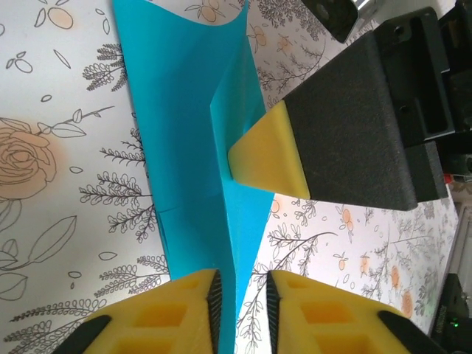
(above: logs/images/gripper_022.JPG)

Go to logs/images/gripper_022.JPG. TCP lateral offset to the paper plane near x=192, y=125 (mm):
26 to the left
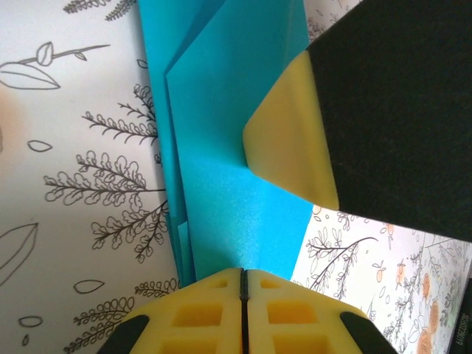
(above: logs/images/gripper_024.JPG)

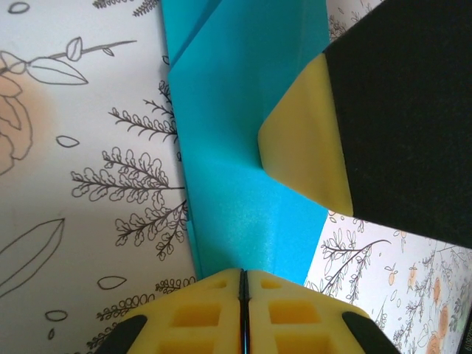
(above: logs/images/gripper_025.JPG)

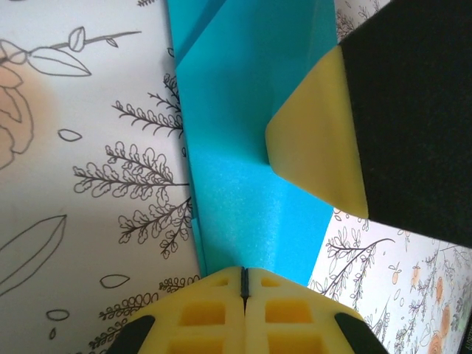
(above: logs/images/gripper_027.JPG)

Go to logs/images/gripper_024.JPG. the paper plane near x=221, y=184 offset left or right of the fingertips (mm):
8 to the left
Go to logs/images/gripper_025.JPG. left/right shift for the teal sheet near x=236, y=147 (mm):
3 to the left
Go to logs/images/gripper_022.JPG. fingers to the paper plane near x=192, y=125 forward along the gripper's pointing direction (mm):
80
